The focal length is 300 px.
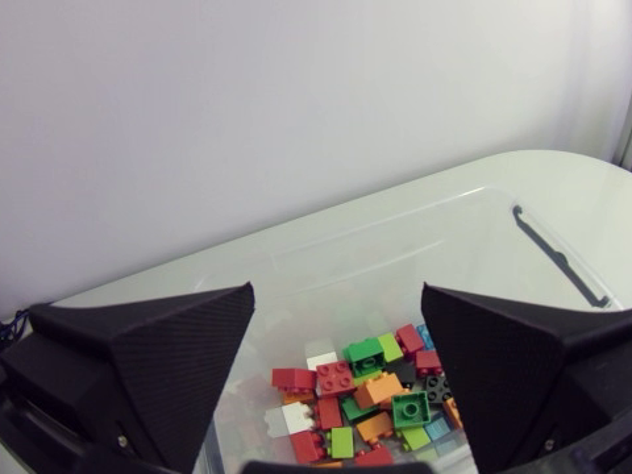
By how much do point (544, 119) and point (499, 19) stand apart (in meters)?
0.358

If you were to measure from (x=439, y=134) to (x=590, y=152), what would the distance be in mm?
933

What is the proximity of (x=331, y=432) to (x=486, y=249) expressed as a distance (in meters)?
0.234

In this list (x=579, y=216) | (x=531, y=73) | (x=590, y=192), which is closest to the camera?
(x=579, y=216)

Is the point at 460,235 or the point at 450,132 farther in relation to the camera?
the point at 450,132

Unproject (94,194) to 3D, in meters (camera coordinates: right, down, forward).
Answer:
(-0.353, -0.059, 0.373)

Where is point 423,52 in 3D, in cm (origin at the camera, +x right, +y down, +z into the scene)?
(17.2, -30.1, 39.7)

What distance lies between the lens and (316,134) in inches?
17.54

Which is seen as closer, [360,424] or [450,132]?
[360,424]

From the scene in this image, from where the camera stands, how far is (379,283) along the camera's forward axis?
0.258 metres

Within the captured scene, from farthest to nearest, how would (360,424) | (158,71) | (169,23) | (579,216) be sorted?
(579,216), (158,71), (169,23), (360,424)

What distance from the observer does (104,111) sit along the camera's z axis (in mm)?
307

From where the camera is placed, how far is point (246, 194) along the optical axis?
1.557 ft

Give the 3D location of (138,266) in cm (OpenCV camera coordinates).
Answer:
(-33.2, 6.0, 48.8)

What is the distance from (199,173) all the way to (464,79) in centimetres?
49.5

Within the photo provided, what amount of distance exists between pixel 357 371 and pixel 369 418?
50mm

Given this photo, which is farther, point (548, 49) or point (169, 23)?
point (548, 49)

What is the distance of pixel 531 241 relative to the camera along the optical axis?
207mm

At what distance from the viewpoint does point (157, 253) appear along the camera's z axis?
1.591 ft

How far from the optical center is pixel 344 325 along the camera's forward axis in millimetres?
279

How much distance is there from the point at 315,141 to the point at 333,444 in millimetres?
410

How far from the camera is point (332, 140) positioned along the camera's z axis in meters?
0.461

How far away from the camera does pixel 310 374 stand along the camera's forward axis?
0.269 meters
